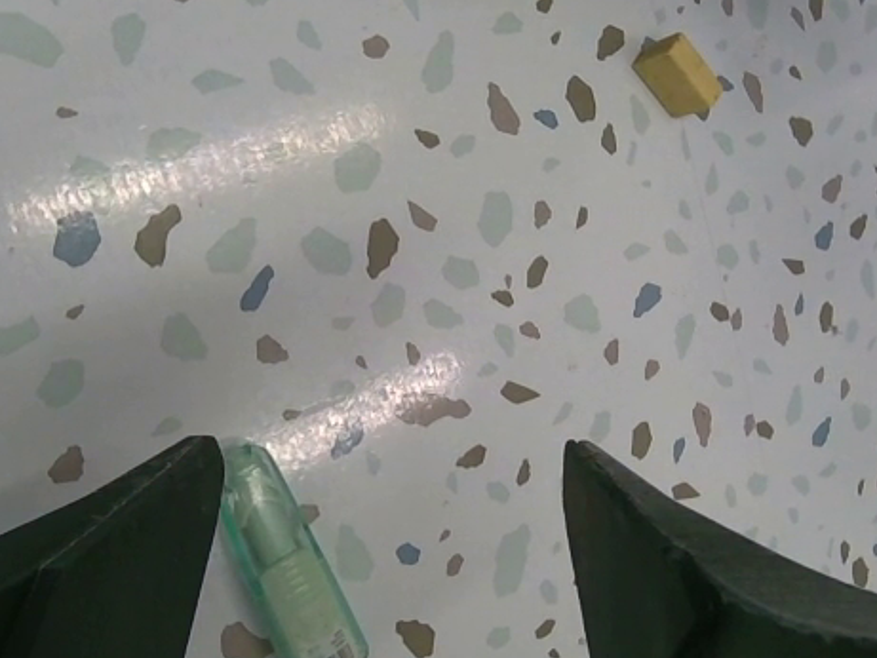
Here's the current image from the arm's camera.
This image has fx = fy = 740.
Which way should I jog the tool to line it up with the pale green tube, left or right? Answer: Left, judging by the image.
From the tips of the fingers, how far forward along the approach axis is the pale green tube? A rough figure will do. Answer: It's 15 mm.
